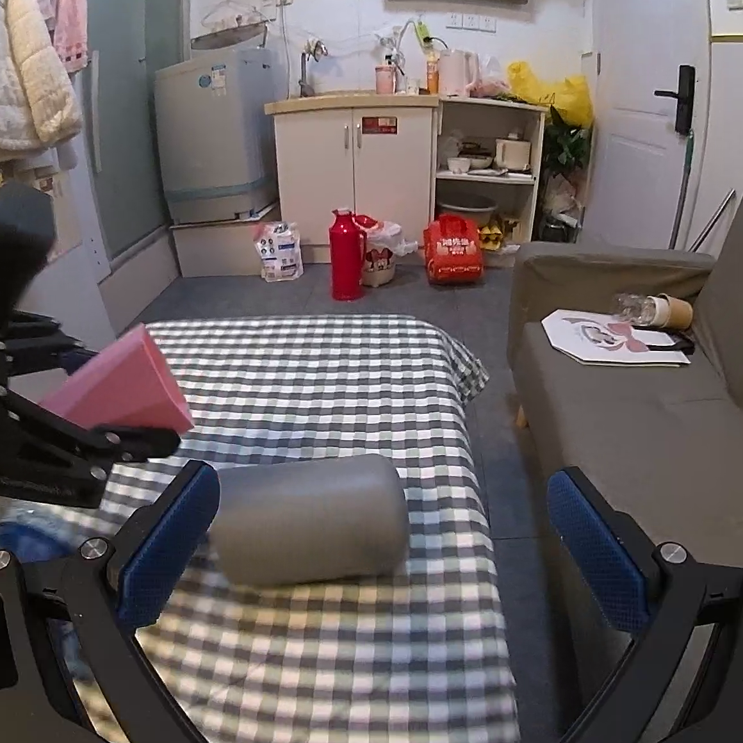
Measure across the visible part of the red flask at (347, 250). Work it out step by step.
Real size ~ 36.1 cm
Opposite edges: (347, 209), (347, 300)
Apparent size = 300 - 209 = 91 px
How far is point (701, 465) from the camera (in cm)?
48.1
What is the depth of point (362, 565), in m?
0.190
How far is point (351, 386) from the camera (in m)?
0.357
